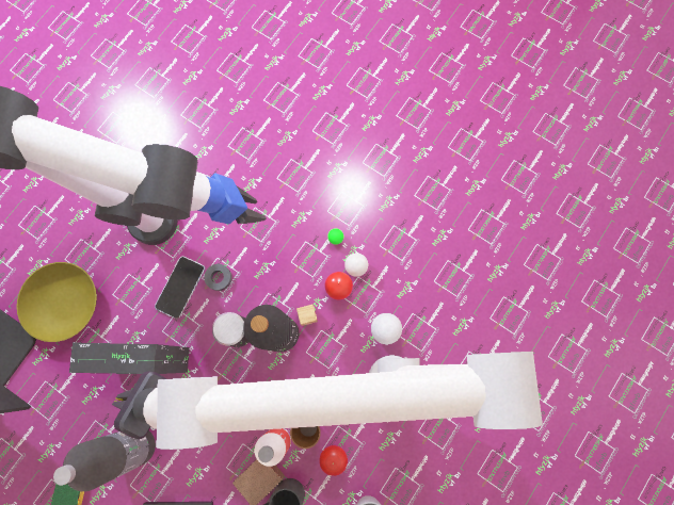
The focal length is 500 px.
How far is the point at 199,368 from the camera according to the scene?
46.48 inches

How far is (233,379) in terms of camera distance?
3.849 feet

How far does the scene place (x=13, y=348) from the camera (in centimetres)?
118.9

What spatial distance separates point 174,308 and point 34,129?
0.56 m

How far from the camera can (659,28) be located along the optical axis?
4.452 ft

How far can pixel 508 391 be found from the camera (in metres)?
0.61

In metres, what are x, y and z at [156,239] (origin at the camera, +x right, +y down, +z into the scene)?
(-0.445, -0.032, 1.217)

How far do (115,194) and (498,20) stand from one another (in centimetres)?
109.2

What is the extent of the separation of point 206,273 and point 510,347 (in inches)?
29.67

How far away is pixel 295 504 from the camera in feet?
3.63

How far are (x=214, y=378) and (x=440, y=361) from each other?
0.63 meters

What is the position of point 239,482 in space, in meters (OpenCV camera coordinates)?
(-0.214, 0.506, 1.080)

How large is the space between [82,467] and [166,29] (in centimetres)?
112.7

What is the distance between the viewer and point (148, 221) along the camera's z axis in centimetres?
116.2

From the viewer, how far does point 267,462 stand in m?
1.00

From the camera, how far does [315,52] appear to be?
4.464ft

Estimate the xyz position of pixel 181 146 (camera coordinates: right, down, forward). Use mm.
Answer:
(-408, -279, 1308)
